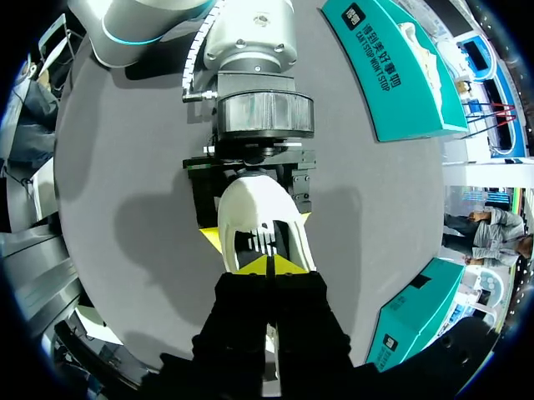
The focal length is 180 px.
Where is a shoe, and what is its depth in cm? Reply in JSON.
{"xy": [260, 218], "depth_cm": 11.8}
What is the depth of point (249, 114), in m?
0.091
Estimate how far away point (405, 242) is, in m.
0.312
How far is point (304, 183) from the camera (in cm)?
19.7
